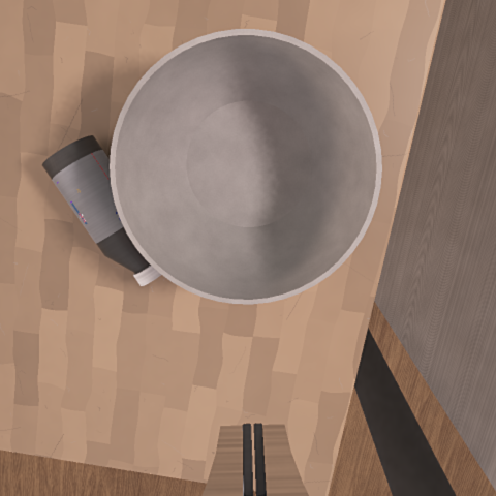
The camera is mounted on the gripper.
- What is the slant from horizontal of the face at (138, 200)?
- 78°
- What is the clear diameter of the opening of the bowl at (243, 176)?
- 193 millimeters
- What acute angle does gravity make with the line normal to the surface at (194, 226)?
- 57°
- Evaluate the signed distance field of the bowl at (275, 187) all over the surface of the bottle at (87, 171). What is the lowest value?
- 20 millimeters
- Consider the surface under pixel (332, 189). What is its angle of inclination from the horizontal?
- 59°
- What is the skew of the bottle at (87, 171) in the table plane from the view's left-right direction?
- 59°
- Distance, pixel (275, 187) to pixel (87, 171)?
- 172 millimeters
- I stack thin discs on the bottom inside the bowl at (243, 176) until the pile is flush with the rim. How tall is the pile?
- 101 millimeters
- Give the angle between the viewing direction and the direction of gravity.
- 15°
